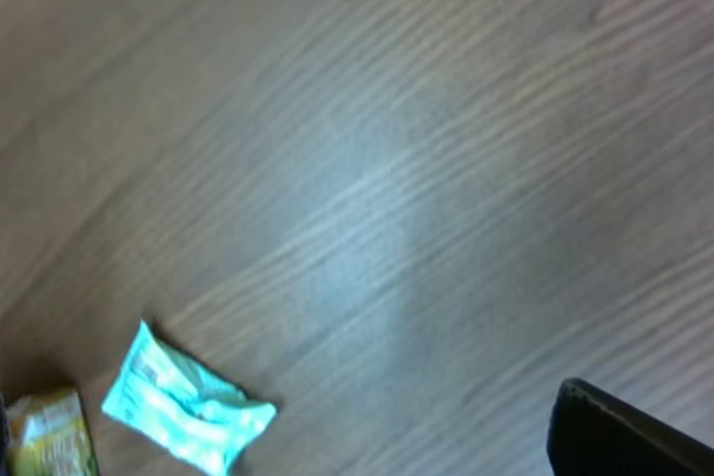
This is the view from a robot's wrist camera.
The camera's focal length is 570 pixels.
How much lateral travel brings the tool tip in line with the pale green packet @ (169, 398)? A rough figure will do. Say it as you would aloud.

left by three inches

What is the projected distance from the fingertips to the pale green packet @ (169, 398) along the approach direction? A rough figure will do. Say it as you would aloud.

ten inches

